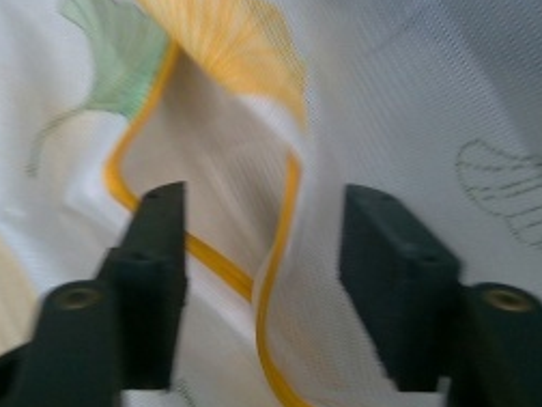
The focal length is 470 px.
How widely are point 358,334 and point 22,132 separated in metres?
0.102

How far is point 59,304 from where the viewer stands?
6.5 cm

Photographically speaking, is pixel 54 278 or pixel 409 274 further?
pixel 54 278

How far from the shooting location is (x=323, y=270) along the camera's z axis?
11.1 centimetres

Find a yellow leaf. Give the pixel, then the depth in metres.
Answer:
[222, 22], 0.109 metres

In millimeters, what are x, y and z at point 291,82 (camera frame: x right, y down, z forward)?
(5, -28, 110)

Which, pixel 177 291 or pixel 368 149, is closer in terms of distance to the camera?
pixel 177 291

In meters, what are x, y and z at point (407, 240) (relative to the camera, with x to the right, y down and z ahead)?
(0.022, 0.006, 0.080)

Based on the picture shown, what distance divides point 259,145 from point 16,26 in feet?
0.246

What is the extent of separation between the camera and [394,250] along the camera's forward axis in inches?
3.07

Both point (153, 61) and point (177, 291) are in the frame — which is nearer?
point (177, 291)

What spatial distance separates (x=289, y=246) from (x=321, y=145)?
0.081ft

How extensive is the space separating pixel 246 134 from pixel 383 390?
7.0 centimetres

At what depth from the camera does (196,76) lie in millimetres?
123

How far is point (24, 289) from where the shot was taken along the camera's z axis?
13.6 centimetres

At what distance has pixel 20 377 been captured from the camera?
0.052 m

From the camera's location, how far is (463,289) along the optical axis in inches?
2.93

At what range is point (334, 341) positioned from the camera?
118 millimetres
